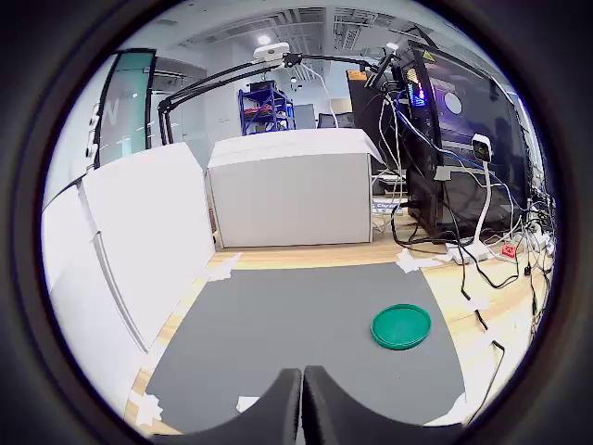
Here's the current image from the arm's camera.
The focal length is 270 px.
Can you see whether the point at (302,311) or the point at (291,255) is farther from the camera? the point at (291,255)
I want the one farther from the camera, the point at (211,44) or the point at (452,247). the point at (211,44)
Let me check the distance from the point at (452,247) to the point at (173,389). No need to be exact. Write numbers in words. fifty-five centimetres
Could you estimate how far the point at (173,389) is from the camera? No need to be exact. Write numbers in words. twenty-one centimetres
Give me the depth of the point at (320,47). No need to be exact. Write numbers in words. three hundred ninety-two centimetres
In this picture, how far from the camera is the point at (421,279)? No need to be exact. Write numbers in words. thirty-nine centimetres
